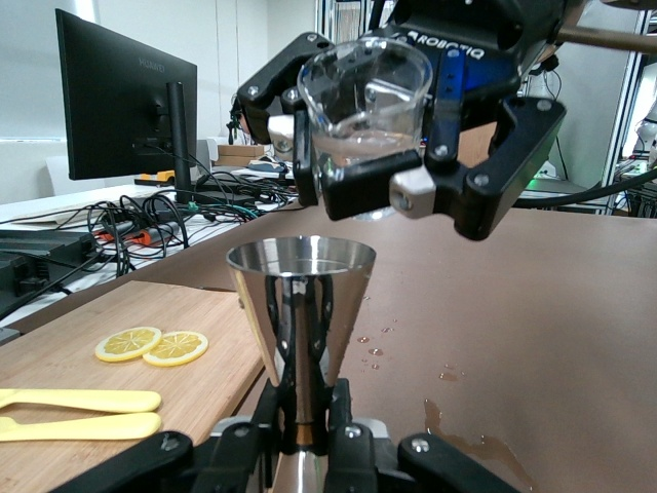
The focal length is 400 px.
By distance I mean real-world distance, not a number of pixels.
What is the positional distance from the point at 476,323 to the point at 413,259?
0.851 feet

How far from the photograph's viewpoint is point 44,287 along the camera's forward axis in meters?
0.514

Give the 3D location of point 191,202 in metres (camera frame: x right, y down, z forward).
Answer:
(-0.353, -0.120, 0.995)

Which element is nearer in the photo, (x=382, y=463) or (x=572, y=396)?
(x=382, y=463)

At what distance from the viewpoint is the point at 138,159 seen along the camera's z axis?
99.8 cm

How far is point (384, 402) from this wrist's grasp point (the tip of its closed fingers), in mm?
199

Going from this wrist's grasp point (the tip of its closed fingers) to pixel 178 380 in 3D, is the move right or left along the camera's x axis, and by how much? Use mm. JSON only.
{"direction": "left", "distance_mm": 118}

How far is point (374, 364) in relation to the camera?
0.401 metres

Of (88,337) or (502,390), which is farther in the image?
(88,337)

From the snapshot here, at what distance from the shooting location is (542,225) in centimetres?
110.9

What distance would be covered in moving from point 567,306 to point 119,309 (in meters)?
0.587

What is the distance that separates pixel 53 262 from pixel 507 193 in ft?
1.937

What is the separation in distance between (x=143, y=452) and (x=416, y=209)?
0.419ft

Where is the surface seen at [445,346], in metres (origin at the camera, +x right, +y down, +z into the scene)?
(0.125, 0.106, 0.439)

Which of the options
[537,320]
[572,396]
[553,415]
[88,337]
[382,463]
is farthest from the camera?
[537,320]

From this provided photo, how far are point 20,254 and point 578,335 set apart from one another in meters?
0.714

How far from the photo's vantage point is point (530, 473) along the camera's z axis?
274mm

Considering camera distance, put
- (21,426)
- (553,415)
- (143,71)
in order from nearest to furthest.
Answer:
1. (21,426)
2. (553,415)
3. (143,71)

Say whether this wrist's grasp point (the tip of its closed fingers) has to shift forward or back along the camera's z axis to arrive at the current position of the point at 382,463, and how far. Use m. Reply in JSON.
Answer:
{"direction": "back", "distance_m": 0.054}

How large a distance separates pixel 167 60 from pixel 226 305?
0.896m

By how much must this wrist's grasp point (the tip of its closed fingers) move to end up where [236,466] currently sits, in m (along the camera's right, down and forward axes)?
(-0.013, -0.010, -0.068)

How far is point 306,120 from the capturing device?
0.194m

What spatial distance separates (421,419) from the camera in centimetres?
32.3

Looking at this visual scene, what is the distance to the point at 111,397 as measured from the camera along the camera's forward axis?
0.292 m

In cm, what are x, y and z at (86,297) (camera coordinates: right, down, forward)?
(-31.8, 6.0, 51.1)

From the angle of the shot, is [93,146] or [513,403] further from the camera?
[93,146]

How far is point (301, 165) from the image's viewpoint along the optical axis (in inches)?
7.34
